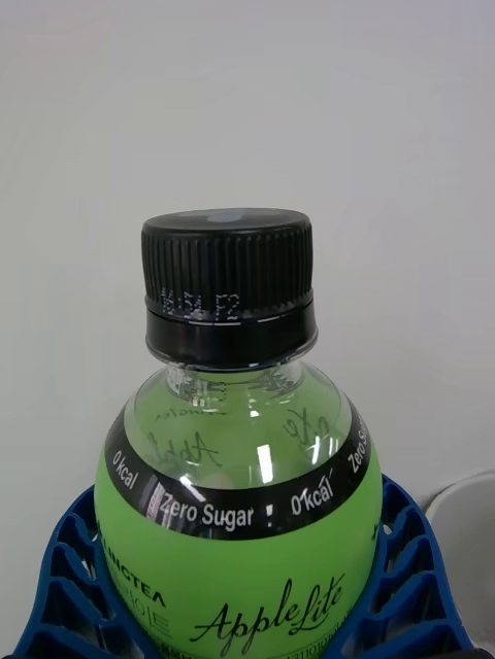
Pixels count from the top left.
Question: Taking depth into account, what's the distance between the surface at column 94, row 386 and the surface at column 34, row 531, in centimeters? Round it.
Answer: 11 cm

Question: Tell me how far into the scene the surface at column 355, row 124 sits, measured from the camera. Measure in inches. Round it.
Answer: 9 in

